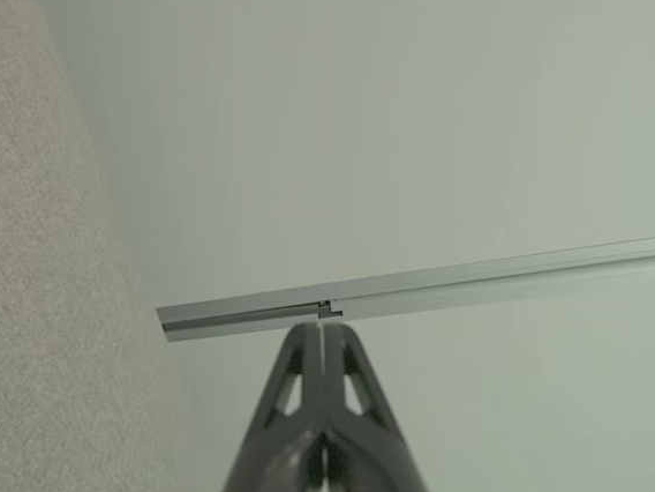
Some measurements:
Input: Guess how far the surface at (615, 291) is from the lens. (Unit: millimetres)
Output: 783 millimetres
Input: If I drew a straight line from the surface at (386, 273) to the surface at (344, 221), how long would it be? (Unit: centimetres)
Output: 9.4 centimetres
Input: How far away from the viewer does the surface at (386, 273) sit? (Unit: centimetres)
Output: 75.2 centimetres
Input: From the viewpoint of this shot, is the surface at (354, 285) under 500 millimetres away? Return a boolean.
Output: false
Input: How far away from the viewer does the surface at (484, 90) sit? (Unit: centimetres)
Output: 66.0 centimetres
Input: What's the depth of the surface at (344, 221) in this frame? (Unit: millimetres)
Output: 720 millimetres
